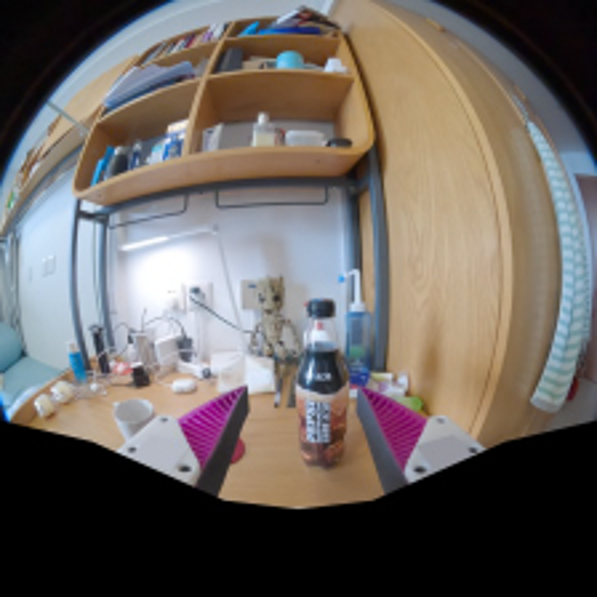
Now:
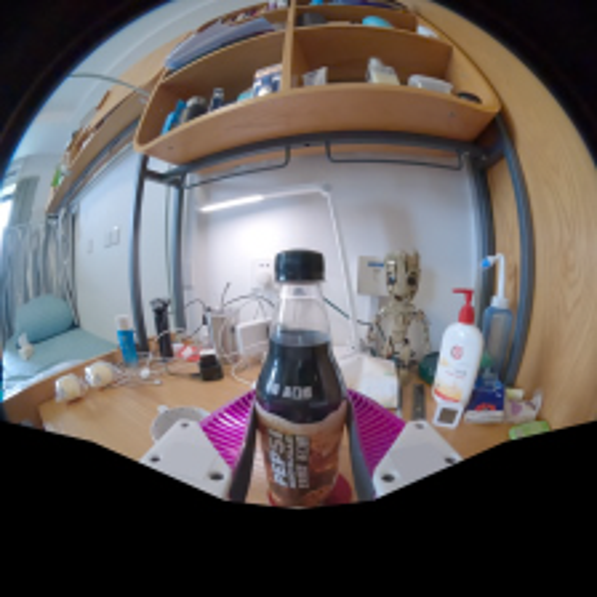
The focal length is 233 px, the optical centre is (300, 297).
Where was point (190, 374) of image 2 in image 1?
[126, 384]
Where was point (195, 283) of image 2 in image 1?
[119, 309]
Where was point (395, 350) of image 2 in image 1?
[274, 350]
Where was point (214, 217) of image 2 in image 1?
[131, 253]
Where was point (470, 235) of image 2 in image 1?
[338, 254]
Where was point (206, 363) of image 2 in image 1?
[137, 373]
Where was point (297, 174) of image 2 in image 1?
[193, 217]
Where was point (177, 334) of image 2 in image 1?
[110, 353]
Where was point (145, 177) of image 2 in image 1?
[79, 216]
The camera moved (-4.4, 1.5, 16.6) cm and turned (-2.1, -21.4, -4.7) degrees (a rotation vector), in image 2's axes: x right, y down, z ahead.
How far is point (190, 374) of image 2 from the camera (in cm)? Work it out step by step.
Match in image 1: (126, 384)
Lens distortion: too large to triangulate
Depth ≈ 46.5 cm
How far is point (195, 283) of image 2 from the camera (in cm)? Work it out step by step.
Match in image 1: (119, 309)
Lens distortion: too large to triangulate
Depth ≈ 69.6 cm
